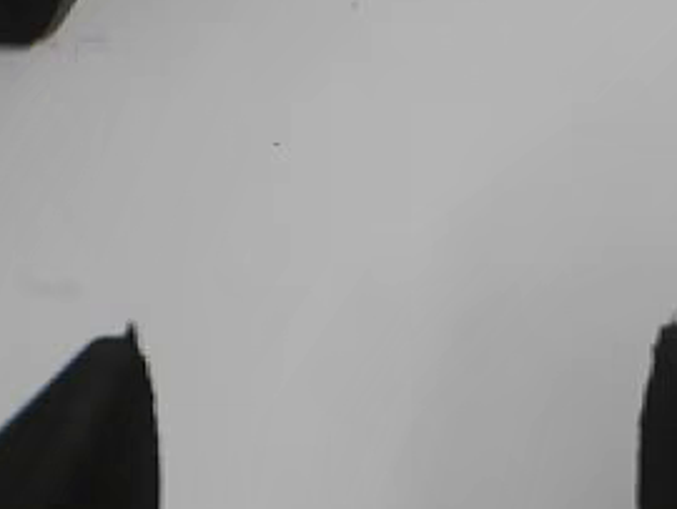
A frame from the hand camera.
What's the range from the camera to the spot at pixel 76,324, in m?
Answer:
0.399
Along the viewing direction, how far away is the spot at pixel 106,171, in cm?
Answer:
42.5
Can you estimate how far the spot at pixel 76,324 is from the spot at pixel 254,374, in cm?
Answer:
6.1
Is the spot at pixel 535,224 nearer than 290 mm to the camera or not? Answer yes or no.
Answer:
no
